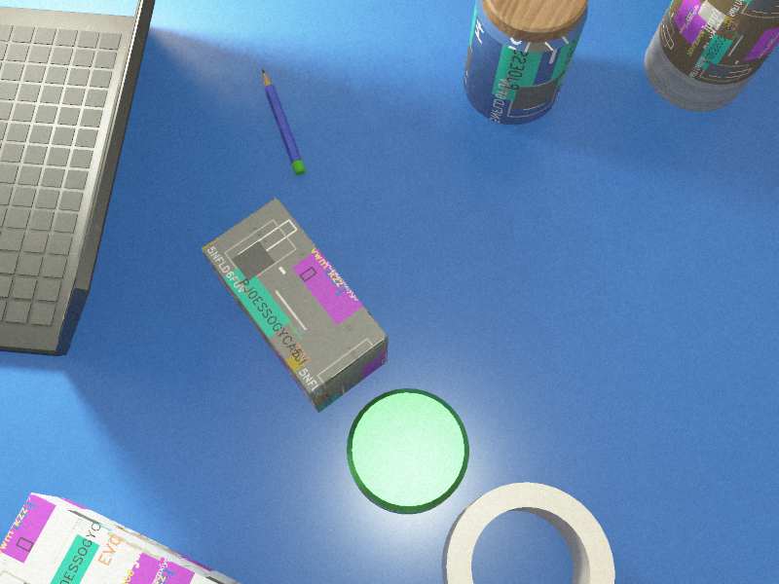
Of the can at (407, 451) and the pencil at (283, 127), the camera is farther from the pencil.
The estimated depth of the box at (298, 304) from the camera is 52.0 cm.
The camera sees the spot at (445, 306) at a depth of 59.6 cm.
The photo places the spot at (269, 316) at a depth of 51.7 cm.
